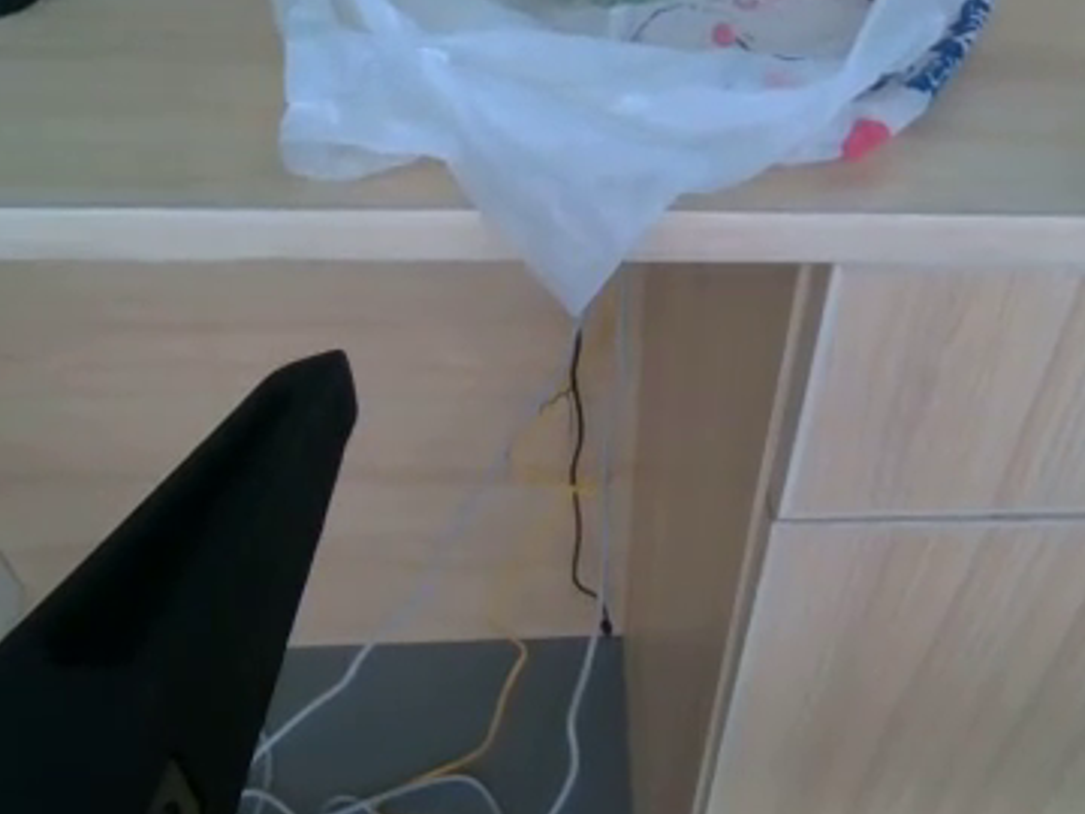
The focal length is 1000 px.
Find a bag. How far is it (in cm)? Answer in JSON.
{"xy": [592, 113], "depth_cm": 27.4}
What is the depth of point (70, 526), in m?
1.06
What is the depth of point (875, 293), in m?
0.34
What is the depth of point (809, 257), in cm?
32.5
